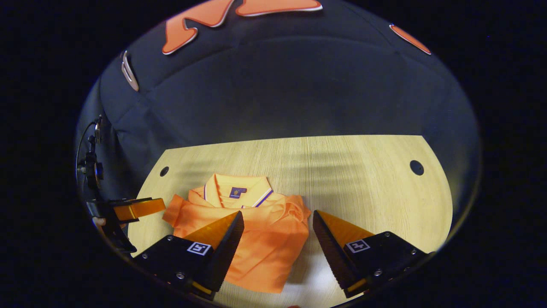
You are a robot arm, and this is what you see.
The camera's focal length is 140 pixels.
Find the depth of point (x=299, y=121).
33.6 cm.
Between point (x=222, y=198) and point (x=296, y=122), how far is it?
27.8 cm.
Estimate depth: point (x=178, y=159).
45.3 cm.
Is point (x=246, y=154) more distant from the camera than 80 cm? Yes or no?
No.
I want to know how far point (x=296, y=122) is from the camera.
34.2 cm.
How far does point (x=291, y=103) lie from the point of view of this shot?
29.0 cm.
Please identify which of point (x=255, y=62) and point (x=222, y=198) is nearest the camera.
Point (x=255, y=62).
